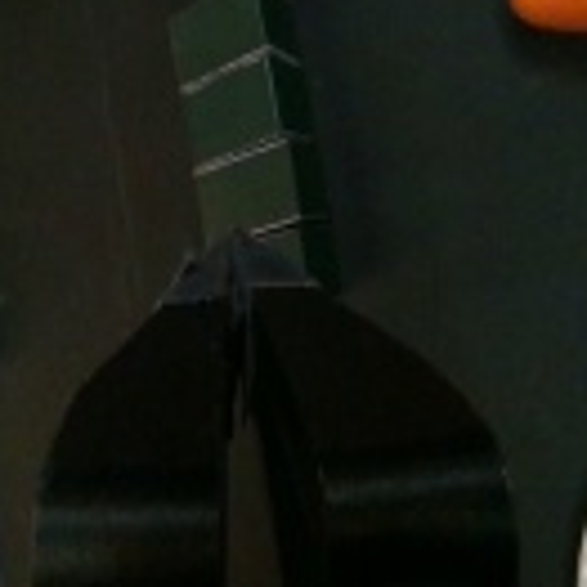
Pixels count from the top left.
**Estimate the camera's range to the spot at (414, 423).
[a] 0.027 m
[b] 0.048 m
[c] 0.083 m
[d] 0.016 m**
[c]

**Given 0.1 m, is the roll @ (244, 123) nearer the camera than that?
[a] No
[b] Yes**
[a]

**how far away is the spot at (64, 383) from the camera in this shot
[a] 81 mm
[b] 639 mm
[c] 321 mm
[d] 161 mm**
[c]

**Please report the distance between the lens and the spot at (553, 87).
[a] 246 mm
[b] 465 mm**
[a]

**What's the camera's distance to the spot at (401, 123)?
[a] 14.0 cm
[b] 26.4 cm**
[b]

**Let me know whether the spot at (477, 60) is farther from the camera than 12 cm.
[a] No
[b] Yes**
[b]

